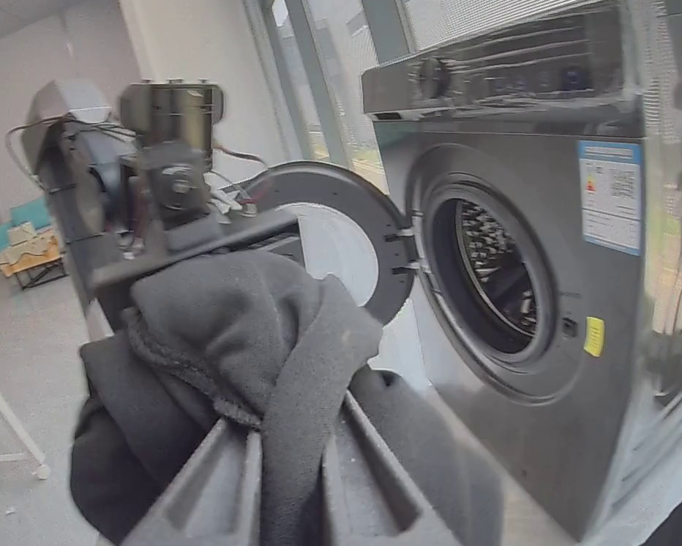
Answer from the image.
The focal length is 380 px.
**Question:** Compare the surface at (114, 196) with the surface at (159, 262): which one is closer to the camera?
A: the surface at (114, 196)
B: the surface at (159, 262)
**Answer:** B

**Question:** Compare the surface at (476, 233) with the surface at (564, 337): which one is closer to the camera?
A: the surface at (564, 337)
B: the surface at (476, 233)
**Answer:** A

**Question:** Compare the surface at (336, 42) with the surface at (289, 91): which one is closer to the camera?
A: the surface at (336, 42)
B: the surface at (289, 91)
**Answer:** A

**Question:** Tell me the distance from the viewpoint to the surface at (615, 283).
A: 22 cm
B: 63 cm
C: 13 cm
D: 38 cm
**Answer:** D

